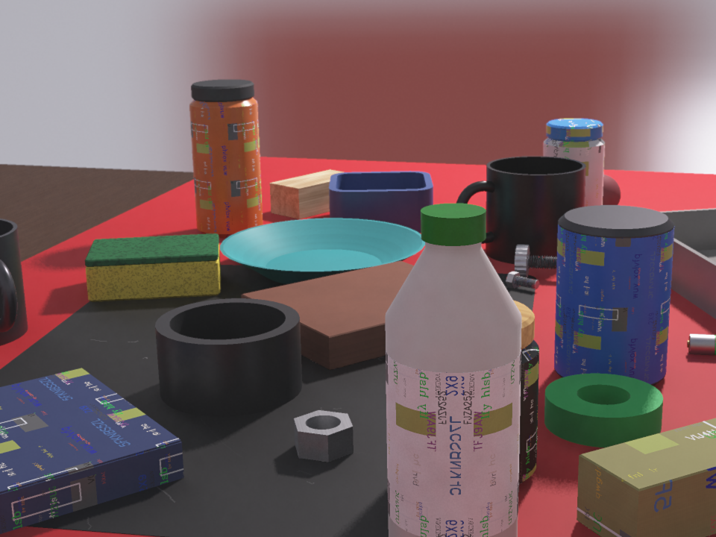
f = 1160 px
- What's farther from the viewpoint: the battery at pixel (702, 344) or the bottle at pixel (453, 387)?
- the battery
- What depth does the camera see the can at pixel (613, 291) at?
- 733 mm
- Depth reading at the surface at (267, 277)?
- 1009 mm
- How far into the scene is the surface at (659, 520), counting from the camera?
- 556 mm
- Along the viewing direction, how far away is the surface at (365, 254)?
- 1075 mm
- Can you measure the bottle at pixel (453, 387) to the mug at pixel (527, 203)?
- 528 mm
